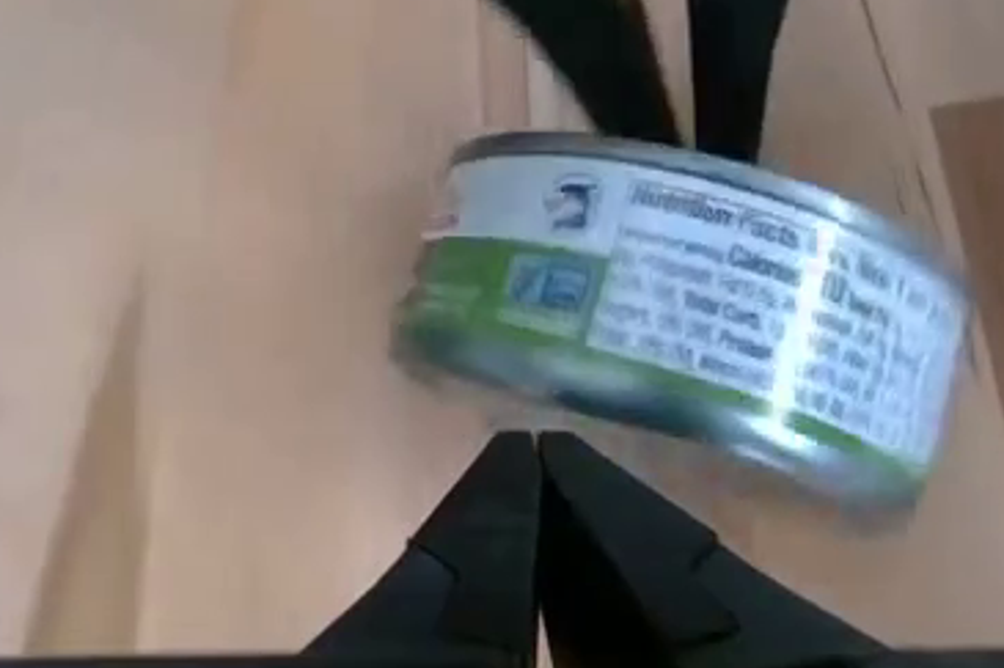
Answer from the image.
### What's the biggest dimension of the green-labelled tin seen at (658, 287)?
2.8 inches

### What distance is the green-labelled tin seen at (658, 287) from the camera at?
4.1 inches

### Teleop here, how wide is the green-labelled tin seen at (658, 287) so I can set the jaws?
1.3 inches

